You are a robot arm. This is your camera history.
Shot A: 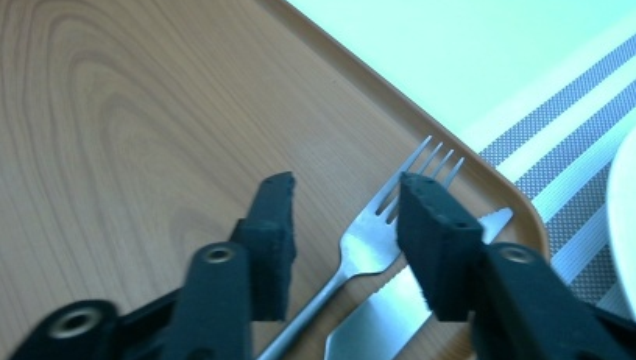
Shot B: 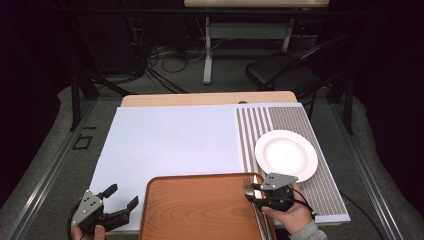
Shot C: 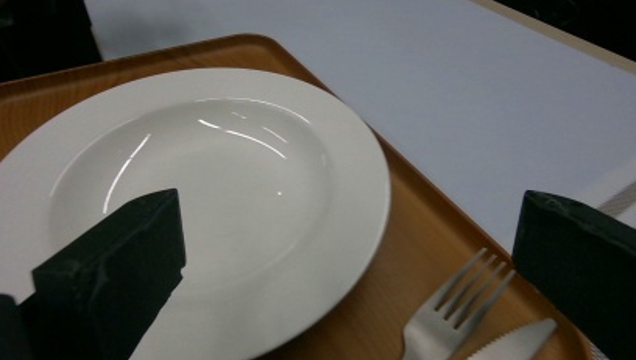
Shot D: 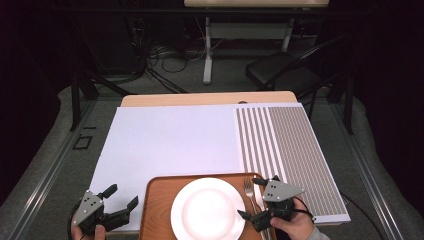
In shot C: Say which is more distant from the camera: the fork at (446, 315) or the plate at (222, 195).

plate

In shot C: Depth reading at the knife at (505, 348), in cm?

16.0

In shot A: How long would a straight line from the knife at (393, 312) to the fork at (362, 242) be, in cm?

3.0

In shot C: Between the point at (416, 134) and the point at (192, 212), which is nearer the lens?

point at (192, 212)

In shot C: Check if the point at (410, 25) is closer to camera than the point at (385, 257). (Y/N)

N

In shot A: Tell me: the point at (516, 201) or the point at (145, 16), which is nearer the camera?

point at (516, 201)

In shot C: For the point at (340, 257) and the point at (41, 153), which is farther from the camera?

point at (41, 153)

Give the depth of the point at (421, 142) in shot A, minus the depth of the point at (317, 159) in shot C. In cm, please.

-4.4

